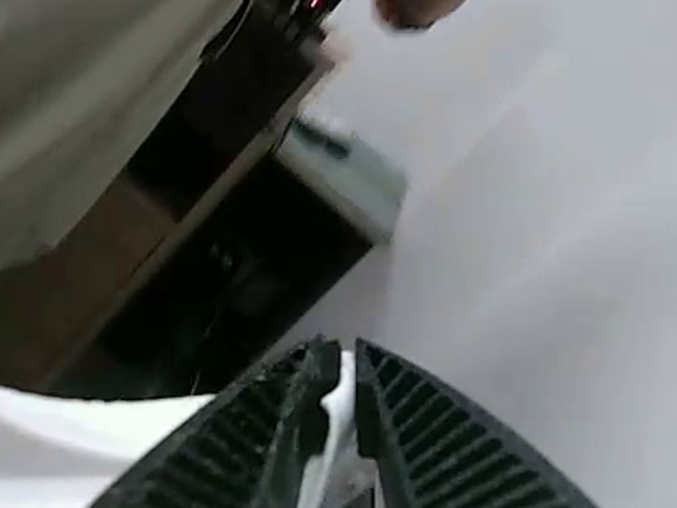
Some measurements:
> How far apart are pixel (406, 474) and pixel (611, 20) in real space, point to point (cm)? Tell me briefly.
A string stretched from pixel (406, 474) to pixel (611, 20) would measure 174.3 cm.
> Can you tell how far pixel (575, 222) is from the camera (cm)? Tell me briefly.
Pixel (575, 222) is at a depth of 131.6 cm.
> pixel (590, 290) further than 200 cm from cam
No
> Roughly how much farther back than pixel (406, 474) is pixel (490, 70) (cm)? Tell me briefly.
Relative to pixel (406, 474), pixel (490, 70) is further back by 165.2 cm.
> I'd like to know the distance between pixel (578, 331) and pixel (470, 470). In cm, please. Tell me briefly.
From pixel (578, 331) to pixel (470, 470) it is 108.4 cm.
